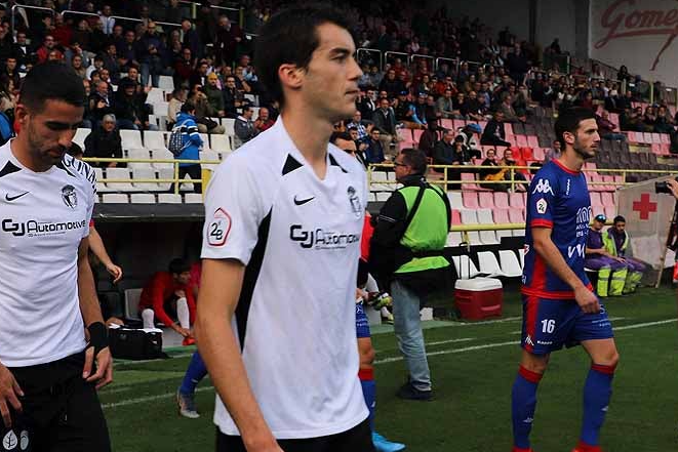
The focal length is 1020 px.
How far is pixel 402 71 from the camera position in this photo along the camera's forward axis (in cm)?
2732

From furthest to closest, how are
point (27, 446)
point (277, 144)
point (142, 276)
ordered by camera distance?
point (142, 276) > point (27, 446) > point (277, 144)

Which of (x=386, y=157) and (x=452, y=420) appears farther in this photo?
(x=386, y=157)

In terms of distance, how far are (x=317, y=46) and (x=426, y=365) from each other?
6.26m

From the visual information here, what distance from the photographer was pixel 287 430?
267 centimetres

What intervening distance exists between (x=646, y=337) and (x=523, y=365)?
6.29 metres

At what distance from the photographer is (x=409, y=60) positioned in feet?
98.0

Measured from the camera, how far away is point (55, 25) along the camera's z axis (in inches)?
739

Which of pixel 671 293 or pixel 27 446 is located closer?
pixel 27 446

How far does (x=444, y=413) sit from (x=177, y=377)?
284 centimetres

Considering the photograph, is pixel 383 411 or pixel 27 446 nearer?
pixel 27 446

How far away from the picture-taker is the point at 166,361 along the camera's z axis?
1099 cm

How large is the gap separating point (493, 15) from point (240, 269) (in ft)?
129

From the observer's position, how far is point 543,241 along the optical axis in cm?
630

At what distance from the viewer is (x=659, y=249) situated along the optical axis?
18.9m

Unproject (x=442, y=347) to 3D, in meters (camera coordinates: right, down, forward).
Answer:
(1.18, 1.39, 11.67)

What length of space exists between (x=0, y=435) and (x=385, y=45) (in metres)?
26.4

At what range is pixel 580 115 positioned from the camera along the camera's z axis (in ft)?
21.2

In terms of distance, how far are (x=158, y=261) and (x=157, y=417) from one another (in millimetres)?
5359

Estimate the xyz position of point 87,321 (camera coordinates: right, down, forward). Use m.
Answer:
(-1.01, 0.38, 4.08)

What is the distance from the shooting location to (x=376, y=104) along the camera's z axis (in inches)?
878

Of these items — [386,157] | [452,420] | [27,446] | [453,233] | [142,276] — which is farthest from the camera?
[386,157]

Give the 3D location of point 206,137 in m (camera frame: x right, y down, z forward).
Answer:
(-2.23, -1.49, 17.18)
